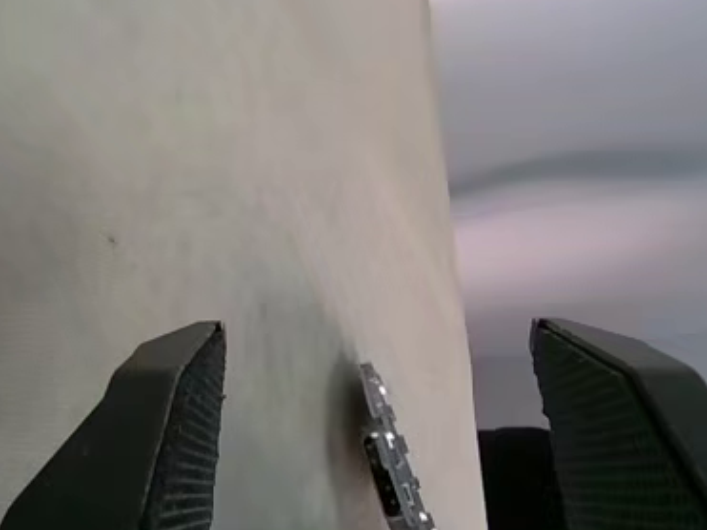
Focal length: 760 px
Measured in 3D, the distance from pixel [180, 302] to pixel [121, 128] is 4.1 centimetres.
Of pixel [231, 20] and pixel [180, 302], the shallower in depth is pixel [180, 302].
Of pixel [121, 128] and pixel [580, 479], the one nearer the lens is pixel [580, 479].
